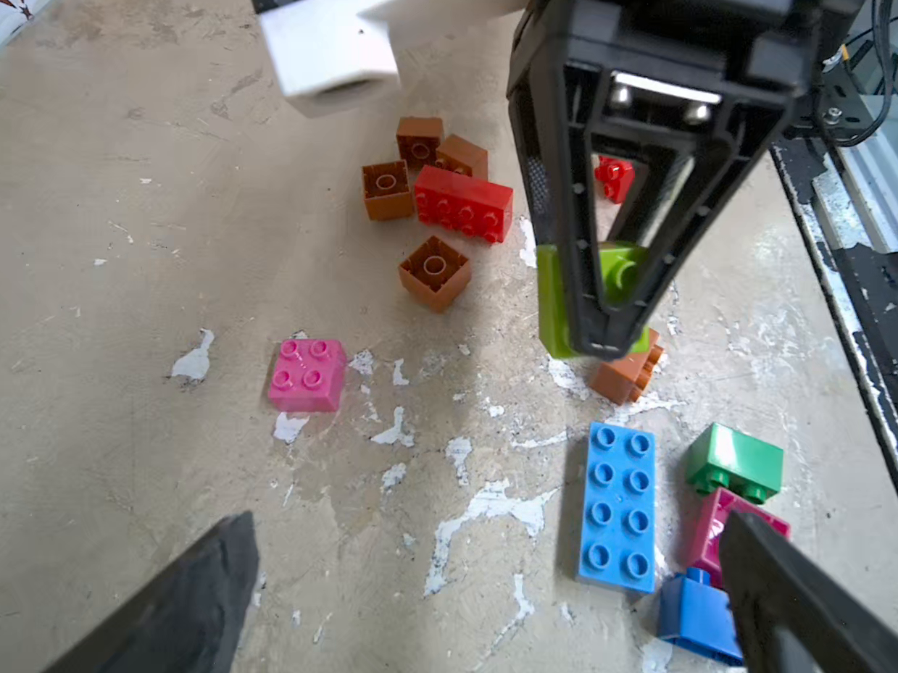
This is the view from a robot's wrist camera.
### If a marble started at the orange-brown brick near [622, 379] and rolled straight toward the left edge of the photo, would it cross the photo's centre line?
yes

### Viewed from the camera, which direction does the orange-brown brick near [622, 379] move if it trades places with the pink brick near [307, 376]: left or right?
left

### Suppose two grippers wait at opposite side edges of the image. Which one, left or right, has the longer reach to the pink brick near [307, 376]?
right

